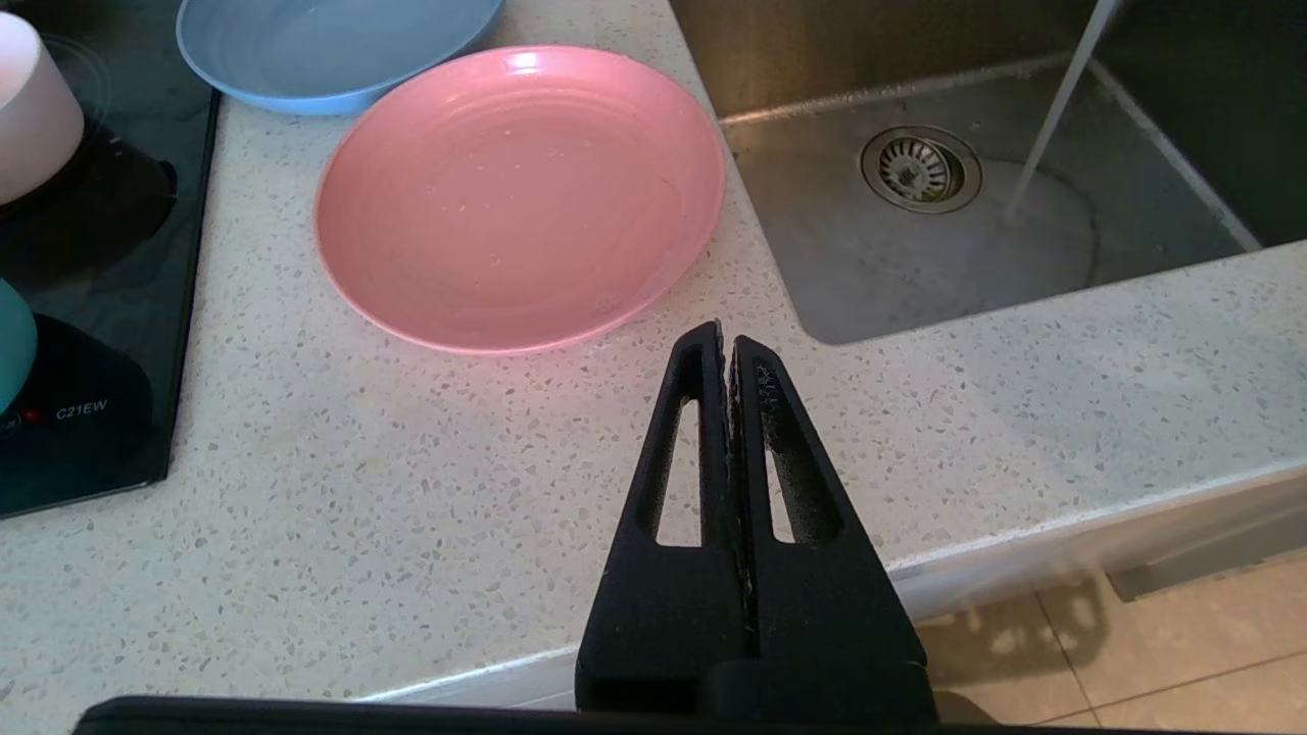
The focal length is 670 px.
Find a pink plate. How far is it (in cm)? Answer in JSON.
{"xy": [524, 185], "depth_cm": 37.1}
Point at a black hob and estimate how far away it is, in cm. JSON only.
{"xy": [102, 231], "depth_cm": 36.6}
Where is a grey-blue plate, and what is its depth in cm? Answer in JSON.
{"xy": [306, 57], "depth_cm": 43.8}
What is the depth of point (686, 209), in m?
0.340
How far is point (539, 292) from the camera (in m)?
0.333
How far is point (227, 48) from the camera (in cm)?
42.6
